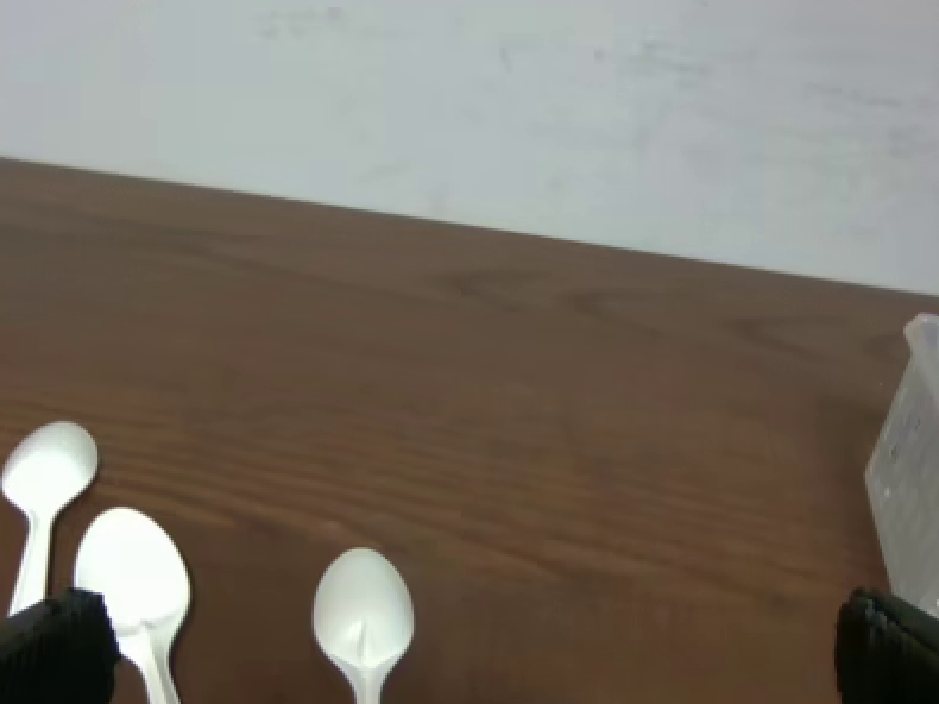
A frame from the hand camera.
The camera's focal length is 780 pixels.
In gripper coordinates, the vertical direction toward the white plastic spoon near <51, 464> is down.
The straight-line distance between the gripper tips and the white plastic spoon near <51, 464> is 300 mm.
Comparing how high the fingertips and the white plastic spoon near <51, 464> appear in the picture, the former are lower.
